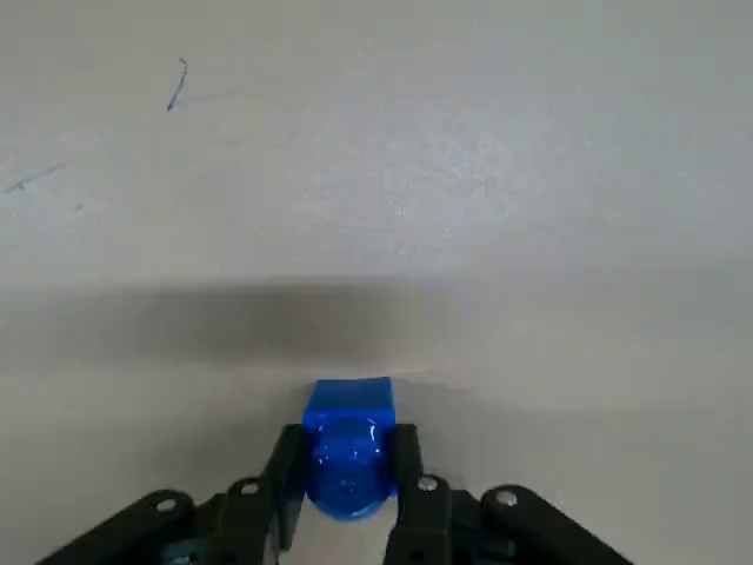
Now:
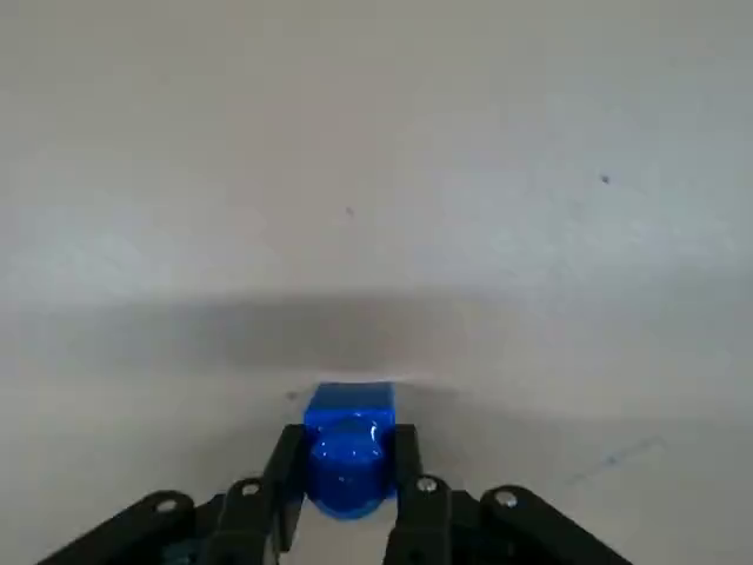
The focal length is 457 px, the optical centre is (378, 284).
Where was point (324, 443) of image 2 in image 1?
moved
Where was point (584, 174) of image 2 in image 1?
out of view
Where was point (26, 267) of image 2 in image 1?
out of view
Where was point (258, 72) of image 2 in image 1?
out of view
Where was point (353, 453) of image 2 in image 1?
moved
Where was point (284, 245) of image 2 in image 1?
out of view
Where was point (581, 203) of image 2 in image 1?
out of view
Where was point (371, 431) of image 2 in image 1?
moved
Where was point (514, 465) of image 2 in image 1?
out of view
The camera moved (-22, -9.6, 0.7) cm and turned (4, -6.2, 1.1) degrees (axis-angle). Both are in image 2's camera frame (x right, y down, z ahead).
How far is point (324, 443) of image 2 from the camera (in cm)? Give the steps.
Same point in image 1: it moved, so can't triangulate
Estimated depth: about 13.9 cm
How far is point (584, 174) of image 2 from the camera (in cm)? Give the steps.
Same point in image 1: out of view, so can't triangulate
Estimated depth: about 18.2 cm
